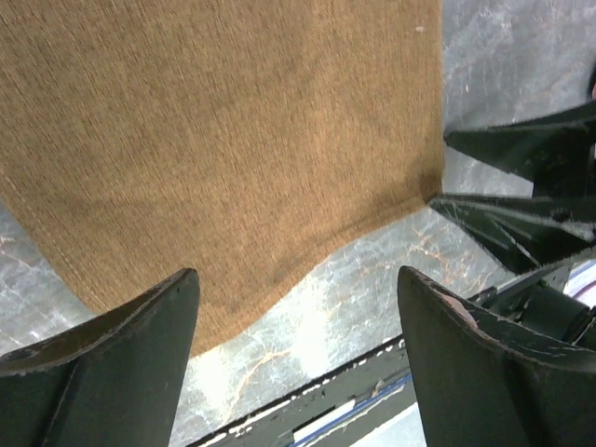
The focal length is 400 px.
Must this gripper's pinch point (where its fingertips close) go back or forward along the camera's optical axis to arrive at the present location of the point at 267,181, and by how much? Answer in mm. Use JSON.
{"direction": "forward", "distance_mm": 81}

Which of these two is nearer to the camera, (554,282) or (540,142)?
(540,142)

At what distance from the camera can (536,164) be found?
0.287m

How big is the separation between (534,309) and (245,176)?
43.2 cm

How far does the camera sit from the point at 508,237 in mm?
259

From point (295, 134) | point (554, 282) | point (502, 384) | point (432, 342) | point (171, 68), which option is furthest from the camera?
point (554, 282)

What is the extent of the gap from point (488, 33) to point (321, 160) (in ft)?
0.526

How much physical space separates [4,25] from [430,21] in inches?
8.39

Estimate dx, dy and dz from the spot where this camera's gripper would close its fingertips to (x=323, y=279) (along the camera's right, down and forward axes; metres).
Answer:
(0.019, 0.022, 0.143)

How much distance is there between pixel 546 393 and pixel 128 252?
0.616 ft

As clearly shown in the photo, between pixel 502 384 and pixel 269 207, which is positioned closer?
pixel 502 384

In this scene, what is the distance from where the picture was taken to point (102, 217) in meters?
0.186

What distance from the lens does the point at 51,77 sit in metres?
0.152

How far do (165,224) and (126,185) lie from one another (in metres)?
0.029

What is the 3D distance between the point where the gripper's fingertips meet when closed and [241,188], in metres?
0.088

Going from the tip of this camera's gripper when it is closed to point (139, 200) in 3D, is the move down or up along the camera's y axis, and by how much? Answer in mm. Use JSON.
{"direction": "up", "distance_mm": 30}

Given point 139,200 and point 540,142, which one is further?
point 540,142

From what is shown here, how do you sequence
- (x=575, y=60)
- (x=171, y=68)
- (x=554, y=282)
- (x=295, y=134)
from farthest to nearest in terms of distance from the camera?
(x=554, y=282) > (x=575, y=60) > (x=295, y=134) > (x=171, y=68)

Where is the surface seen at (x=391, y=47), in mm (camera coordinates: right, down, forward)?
(54, -102, 231)

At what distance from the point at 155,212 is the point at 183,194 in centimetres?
1.6

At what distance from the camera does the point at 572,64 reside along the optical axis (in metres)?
0.362

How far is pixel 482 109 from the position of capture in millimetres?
315

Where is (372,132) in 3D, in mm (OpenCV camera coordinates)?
(47, -58, 255)

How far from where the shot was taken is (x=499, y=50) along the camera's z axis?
0.298m

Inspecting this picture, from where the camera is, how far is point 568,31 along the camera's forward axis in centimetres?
33.8

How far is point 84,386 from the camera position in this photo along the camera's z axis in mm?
70

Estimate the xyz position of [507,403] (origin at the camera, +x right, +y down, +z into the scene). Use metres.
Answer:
(0.037, 0.032, 0.070)
